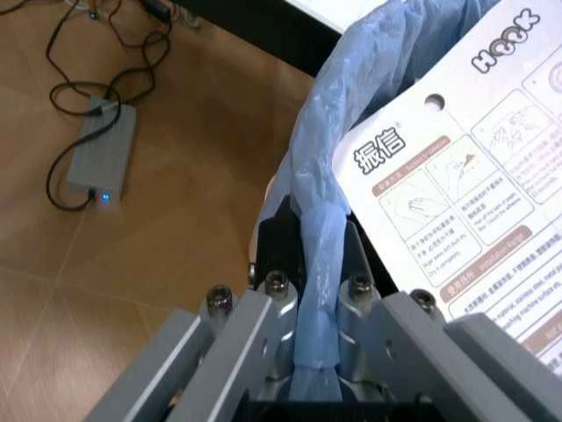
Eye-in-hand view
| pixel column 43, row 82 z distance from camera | 89.5 centimeters. |
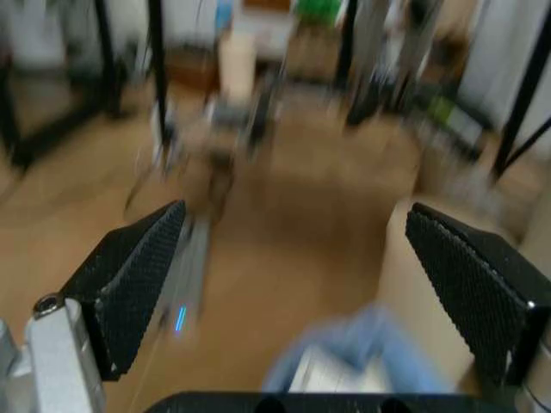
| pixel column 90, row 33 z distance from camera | 225.9 centimeters. |
